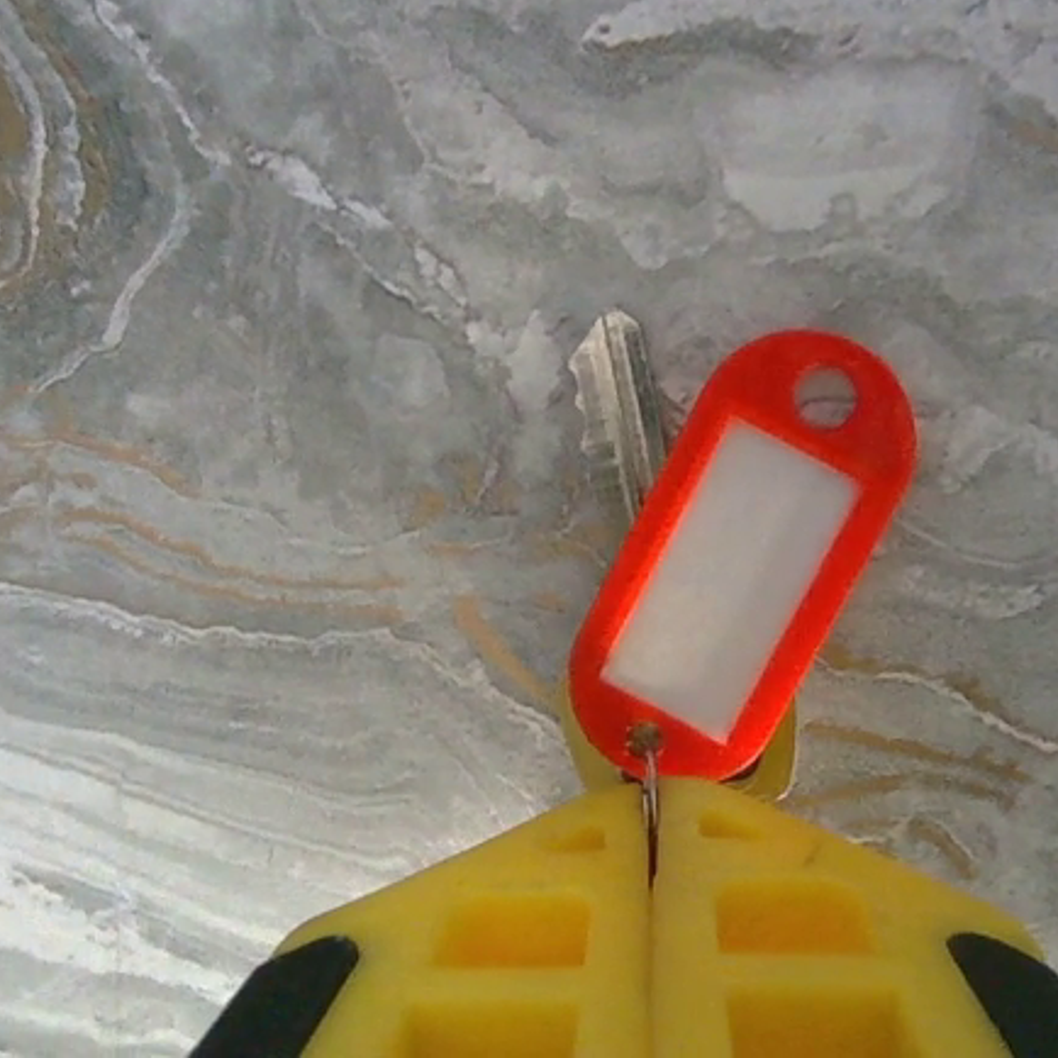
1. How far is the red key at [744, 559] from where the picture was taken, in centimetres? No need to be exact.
It's roughly 9 cm from the lens.
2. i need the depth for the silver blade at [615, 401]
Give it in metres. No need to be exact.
Its depth is about 0.10 m.
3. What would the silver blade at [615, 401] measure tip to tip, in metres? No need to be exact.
Around 0.02 m, longest side.
